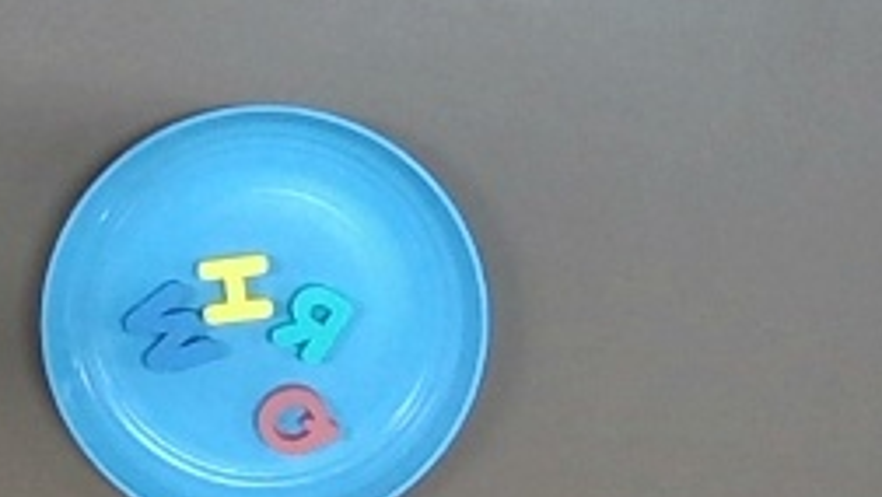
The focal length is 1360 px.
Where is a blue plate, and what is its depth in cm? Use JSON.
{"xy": [267, 295], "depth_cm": 61.0}
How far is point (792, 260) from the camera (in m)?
0.621
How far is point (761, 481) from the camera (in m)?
0.638
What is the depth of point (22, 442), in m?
0.628
